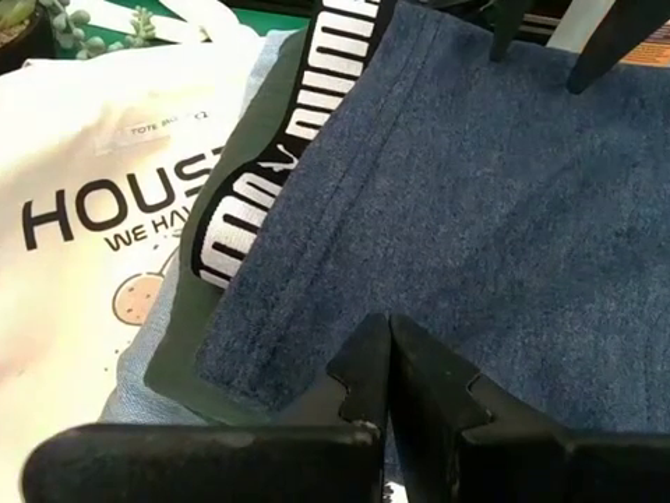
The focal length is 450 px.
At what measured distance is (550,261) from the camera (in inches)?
5.61

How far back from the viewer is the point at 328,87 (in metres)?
0.197

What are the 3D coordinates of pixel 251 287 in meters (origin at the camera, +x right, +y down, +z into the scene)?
(-0.024, 0.010, 0.130)

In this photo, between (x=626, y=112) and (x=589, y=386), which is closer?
(x=589, y=386)

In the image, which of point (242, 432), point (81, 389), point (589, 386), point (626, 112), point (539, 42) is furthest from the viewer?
point (539, 42)

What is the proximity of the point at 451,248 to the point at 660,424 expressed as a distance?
74 millimetres

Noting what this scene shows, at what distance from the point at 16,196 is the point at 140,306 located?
0.081m

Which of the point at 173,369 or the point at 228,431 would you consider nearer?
the point at 228,431

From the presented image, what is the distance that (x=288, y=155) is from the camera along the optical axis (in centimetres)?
17.9

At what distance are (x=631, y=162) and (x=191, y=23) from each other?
0.314 meters

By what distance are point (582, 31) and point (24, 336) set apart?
0.393 metres

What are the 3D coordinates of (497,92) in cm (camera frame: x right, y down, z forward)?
(6.1, -6.0, 17.1)

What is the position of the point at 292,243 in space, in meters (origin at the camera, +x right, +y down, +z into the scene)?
(-0.013, -0.002, 0.133)

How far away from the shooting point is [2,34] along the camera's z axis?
0.812 ft

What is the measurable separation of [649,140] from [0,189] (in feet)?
0.914

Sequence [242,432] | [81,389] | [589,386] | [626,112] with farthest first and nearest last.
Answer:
[81,389] > [626,112] > [589,386] > [242,432]

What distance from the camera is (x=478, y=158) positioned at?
0.156 m

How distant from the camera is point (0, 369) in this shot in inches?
8.51

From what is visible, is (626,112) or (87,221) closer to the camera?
(626,112)

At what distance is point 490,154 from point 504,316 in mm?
58

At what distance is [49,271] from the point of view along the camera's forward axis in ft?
0.789

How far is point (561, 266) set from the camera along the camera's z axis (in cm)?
14.2

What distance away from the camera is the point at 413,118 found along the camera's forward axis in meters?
0.159
